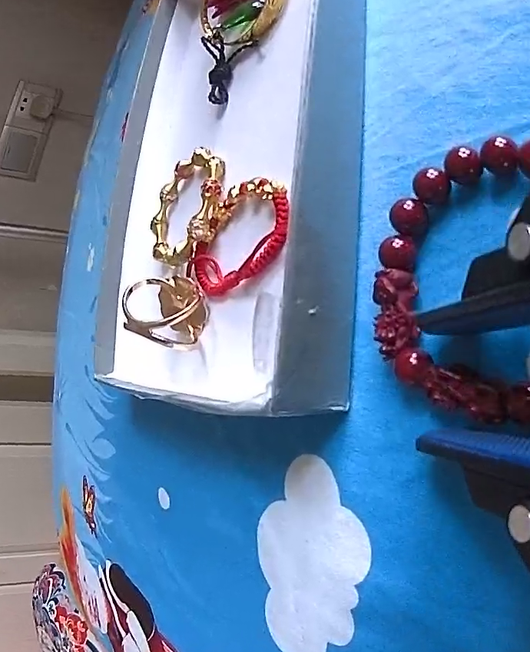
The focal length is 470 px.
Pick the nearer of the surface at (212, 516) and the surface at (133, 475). the surface at (212, 516)
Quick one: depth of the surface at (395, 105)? roughly 0.153 meters
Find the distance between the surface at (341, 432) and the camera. roughly 0.157 meters
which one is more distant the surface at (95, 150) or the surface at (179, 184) the surface at (95, 150)
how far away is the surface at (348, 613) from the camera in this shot roughly 0.144 meters
